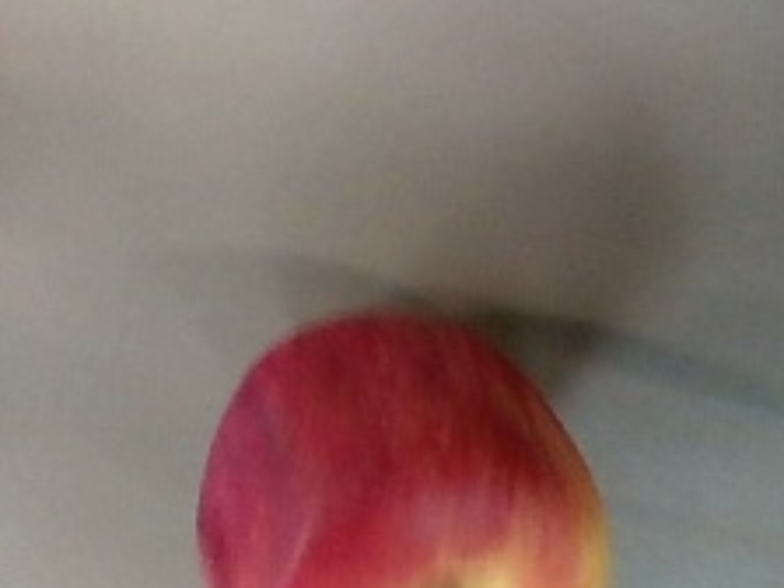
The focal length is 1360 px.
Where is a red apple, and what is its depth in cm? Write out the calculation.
Position in the image: (404, 523)
Edge pixels: (197, 532), (607, 532)
Apparent size = 607 − 197 = 410 px
True size ≈ 7.1 cm
Depth = focal length × true size / apparent size = 1360 × 7.1 / 410 = 23.6 cm
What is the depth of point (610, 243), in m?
0.249
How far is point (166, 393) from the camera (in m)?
0.306
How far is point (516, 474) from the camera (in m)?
0.221
